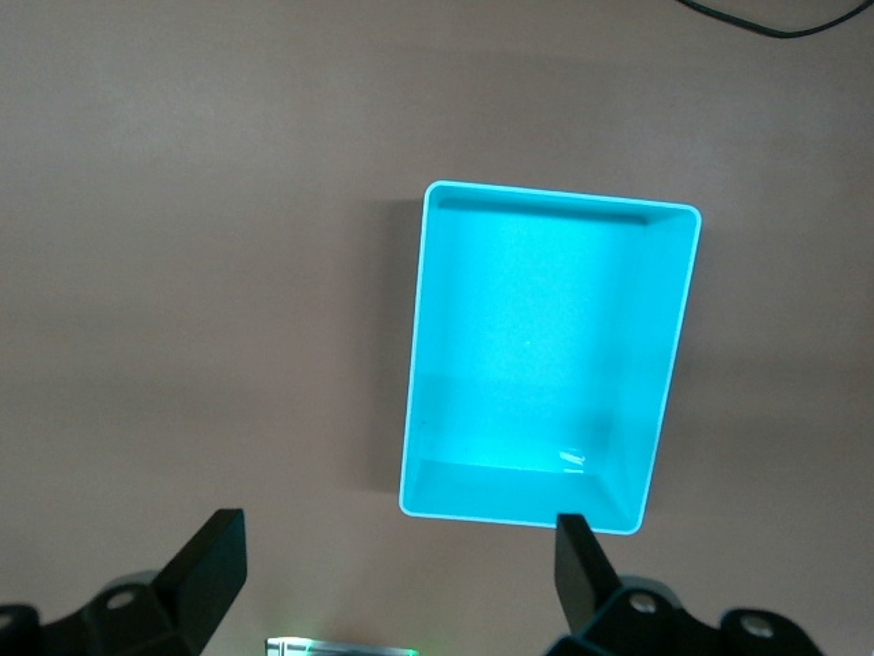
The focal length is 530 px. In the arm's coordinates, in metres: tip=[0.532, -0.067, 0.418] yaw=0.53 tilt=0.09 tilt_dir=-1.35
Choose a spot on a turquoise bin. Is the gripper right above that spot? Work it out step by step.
Turquoise bin: at (551, 294)
Going straight down, the gripper lands at: (435, 314)
Gap right in the image ~ 0.118 m
Gap up in the image ~ 0.019 m
Image right, in the arm's axes = (cos(yaw), sin(yaw)) = (cos(0.53), sin(0.53)) = (0.863, 0.506)
Image up, in the arm's axes = (-sin(yaw), cos(yaw)) = (-0.506, 0.863)
Move = gap right * image right + gap up * image up = 0.118 * (0.863, 0.506) + 0.019 * (-0.506, 0.863) = (0.092, 0.076) m
New position = tip + move = (0.532, -0.067) + (0.092, 0.076) = (0.624, 0.009) m
Length of the move = sqrt(0.092**2 + 0.076**2) = 0.119 m
Lined up (within 0.02 m)? 0.119 >= 0.02, so no
